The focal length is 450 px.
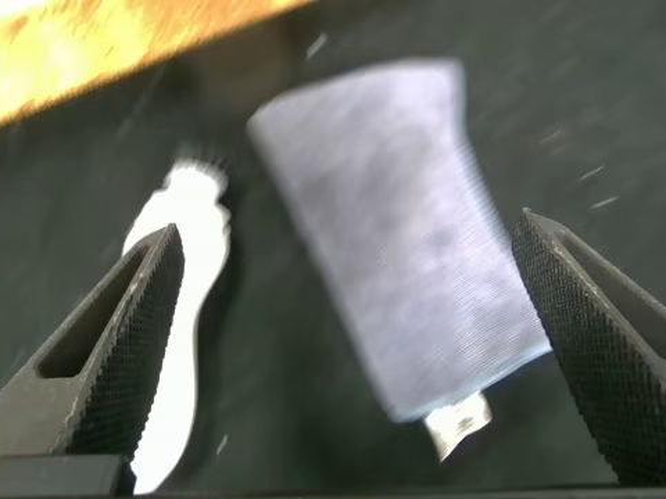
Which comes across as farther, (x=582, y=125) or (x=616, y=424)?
(x=582, y=125)

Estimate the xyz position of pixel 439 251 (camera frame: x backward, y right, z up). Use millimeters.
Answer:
(-228, 53, -1)

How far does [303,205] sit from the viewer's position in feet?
0.735

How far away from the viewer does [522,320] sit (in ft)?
0.767

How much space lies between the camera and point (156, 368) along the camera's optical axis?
0.101 meters

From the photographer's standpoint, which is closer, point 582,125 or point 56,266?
point 56,266

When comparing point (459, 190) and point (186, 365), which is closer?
point (186, 365)

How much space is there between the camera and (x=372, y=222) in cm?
21.7

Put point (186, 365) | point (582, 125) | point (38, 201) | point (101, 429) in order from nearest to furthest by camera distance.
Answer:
point (101, 429)
point (186, 365)
point (38, 201)
point (582, 125)

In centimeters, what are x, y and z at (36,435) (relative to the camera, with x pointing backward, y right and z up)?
(-6.3, -4.3, -2.7)

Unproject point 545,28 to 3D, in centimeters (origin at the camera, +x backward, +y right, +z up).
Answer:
(-29.1, 13.6, 14.2)

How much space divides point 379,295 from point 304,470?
9.2cm

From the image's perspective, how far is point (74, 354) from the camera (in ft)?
0.257

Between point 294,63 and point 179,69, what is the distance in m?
0.064

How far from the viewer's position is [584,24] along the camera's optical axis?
0.977 feet

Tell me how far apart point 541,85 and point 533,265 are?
0.712ft

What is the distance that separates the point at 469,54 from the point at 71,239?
24.9 centimetres

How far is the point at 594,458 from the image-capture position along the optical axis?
0.807ft

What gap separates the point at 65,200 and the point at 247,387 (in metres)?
0.130

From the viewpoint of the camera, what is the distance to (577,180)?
10.91 inches

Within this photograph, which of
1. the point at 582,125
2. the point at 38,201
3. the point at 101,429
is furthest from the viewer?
the point at 582,125

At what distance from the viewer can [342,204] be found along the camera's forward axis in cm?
21.5

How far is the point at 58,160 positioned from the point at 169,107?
62 mm
